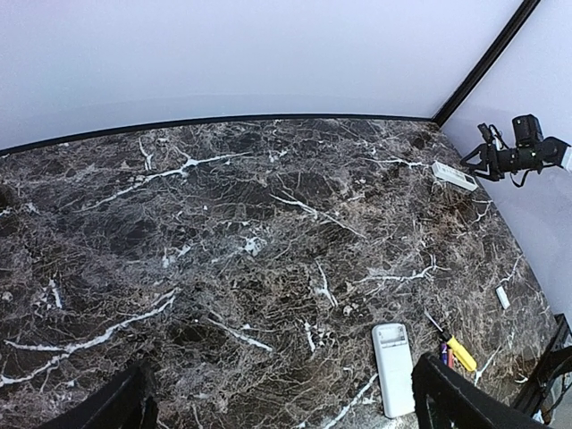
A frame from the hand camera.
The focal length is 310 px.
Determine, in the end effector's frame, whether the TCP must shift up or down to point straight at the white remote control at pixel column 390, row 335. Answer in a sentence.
For pointing at the white remote control at pixel column 390, row 335, the required vertical shift in the end effector's frame is down.
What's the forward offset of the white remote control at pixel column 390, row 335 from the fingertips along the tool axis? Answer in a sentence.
Counting only the direction the gripper points, the white remote control at pixel column 390, row 335 is ahead of the jaw tips by 22.3 cm.
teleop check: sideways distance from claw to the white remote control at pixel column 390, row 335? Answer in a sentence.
The side-to-side move that centers the gripper on the white remote control at pixel column 390, row 335 is 15.2 cm to the right.
